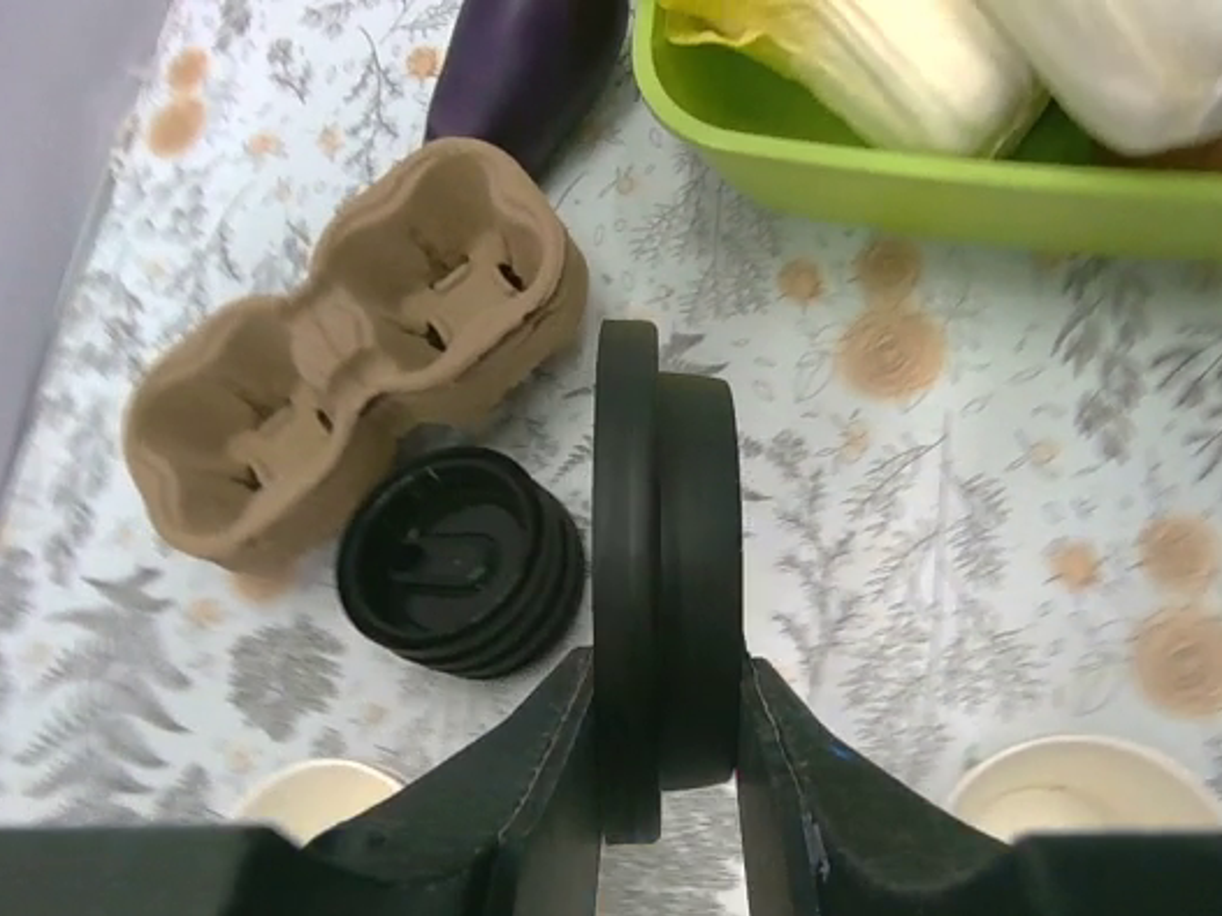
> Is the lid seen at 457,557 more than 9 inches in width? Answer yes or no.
No
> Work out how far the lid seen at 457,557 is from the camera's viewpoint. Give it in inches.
14.3 inches
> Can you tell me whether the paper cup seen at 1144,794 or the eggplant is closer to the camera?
The paper cup
